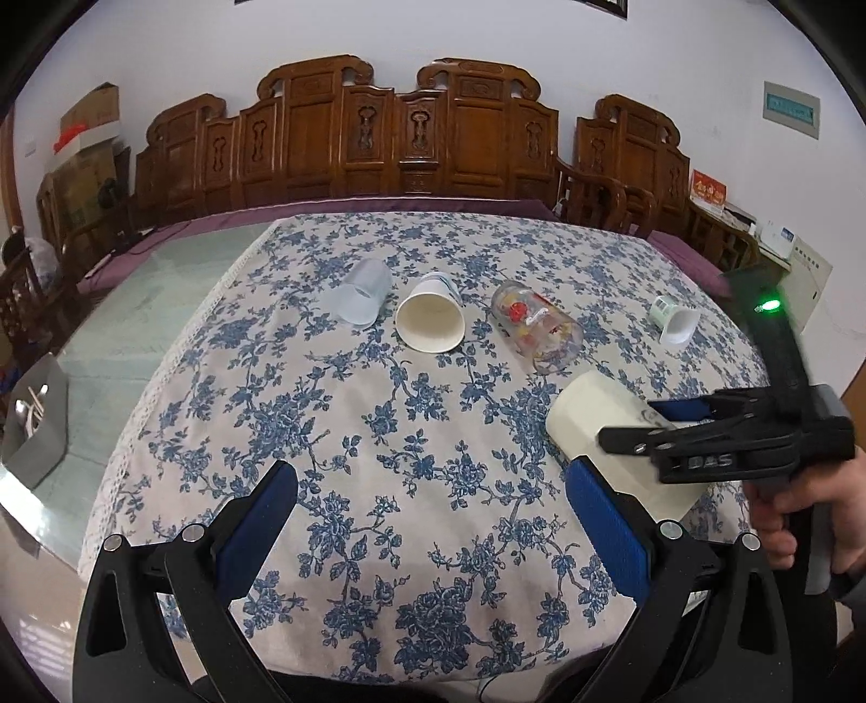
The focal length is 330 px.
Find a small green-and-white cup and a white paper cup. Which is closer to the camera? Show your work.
Small green-and-white cup: at (673, 319), depth ~ 37.6 cm
White paper cup: at (430, 319), depth ~ 33.7 cm
Comparison: 33.7 < 37.6
Answer: white paper cup
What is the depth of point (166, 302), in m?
0.429
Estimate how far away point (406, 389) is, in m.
0.313
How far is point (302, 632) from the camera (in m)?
0.151
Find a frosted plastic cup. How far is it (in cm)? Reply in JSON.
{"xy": [363, 297], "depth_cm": 36.3}
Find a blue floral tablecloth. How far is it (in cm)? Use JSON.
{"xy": [379, 411], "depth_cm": 29.4}
